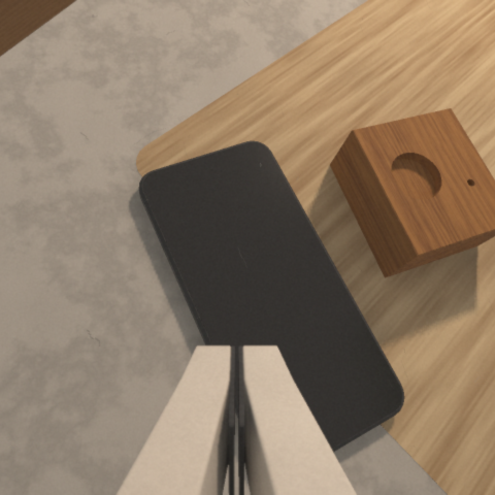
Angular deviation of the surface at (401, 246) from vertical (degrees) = 0 deg
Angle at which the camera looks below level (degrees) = 66 deg
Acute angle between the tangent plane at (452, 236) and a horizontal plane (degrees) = 1 deg
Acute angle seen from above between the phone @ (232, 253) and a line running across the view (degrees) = 64 deg
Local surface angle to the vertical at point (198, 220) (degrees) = 90 deg
